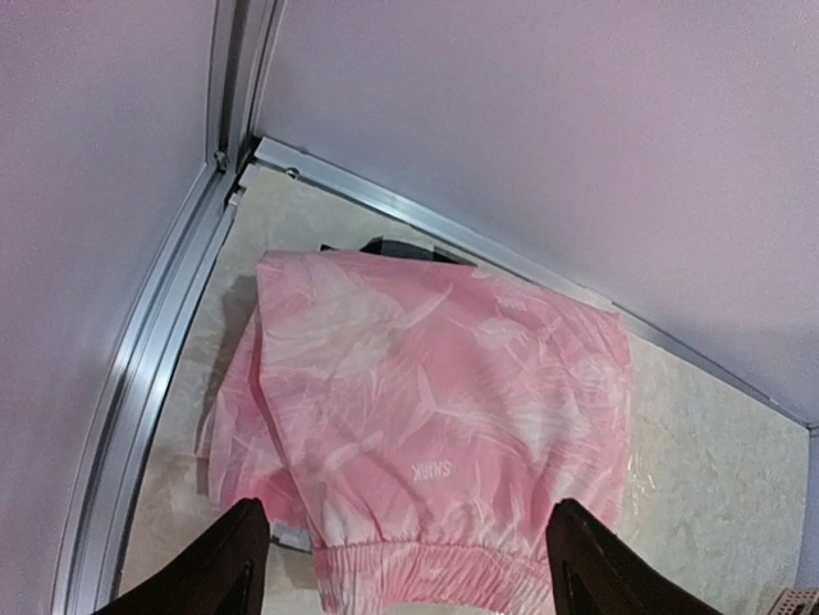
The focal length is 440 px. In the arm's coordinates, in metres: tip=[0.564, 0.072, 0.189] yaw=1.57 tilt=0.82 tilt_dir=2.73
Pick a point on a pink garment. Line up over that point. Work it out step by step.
Pink garment: at (411, 406)
Where the gripper would land: (309, 477)
Offset right in the picture ≈ 0.052 m
Offset up in the picture ≈ 0.036 m
Picture right, in the arm's axes = (cos(yaw), sin(yaw)) = (cos(1.57), sin(1.57)) = (0.001, 1.000)
Picture up, in the arm's axes = (-sin(yaw), cos(yaw)) = (-1.000, 0.001)
Move = offset right × picture right + offset up × picture up = 0.052 × (0.001, 1.000) + 0.036 × (-1.000, 0.001) = (-0.036, 0.052) m
New position = tip + move = (0.564, 0.072) + (-0.036, 0.052) = (0.528, 0.124) m
Distance to move = √((-0.036)² + 0.052²) = 0.063 m
Lined up before the move (within 0.02 m)? 0.063 ≥ 0.02, so no
